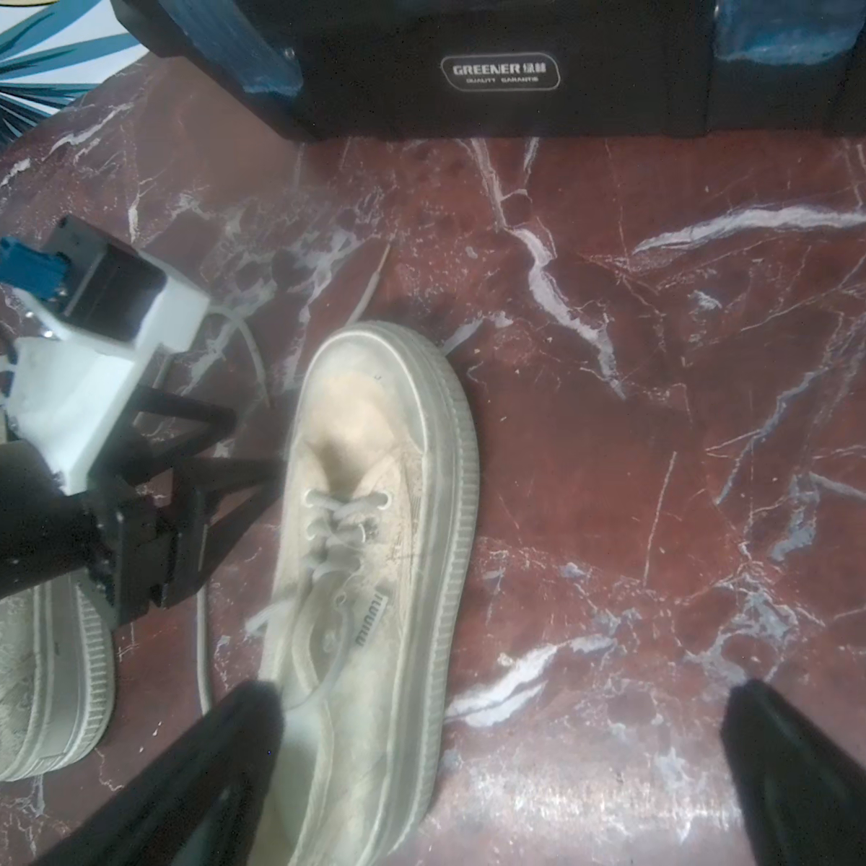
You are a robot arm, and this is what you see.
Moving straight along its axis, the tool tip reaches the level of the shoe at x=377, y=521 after 127 mm.
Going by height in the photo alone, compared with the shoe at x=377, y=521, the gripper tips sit lower.
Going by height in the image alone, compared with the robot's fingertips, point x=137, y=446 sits higher.
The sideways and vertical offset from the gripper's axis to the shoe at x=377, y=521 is 59 mm to the left and 54 mm down.
